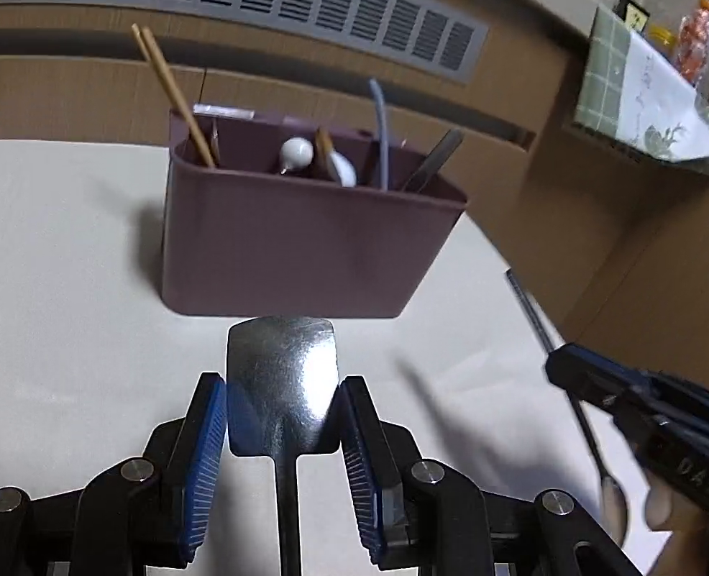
Along the optical axis, point (471,302) is offset behind point (223,402) by 27.8 cm.
Seen from the camera, point (414,92) lies at a depth of 46.9 cm.
From the viewpoint of this photo, point (536,99) is 52.3 cm away.
Of point (35,83) and point (629,277), the lower depth value goes to point (35,83).
Point (208,10) sits 32.7 cm from the camera.
